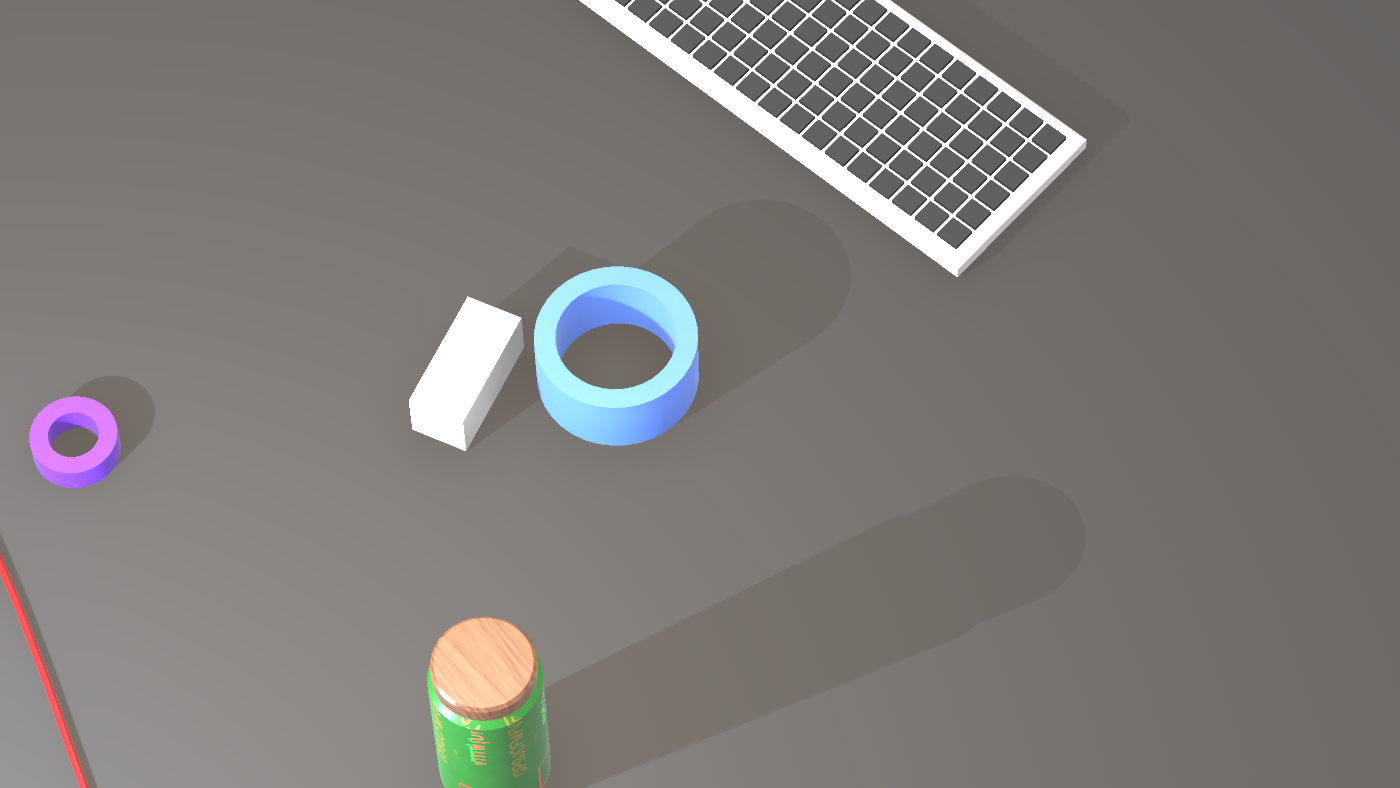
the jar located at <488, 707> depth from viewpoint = 2.78 meters
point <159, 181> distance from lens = 3.13 meters
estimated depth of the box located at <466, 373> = 3.01 meters
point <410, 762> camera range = 2.92 meters
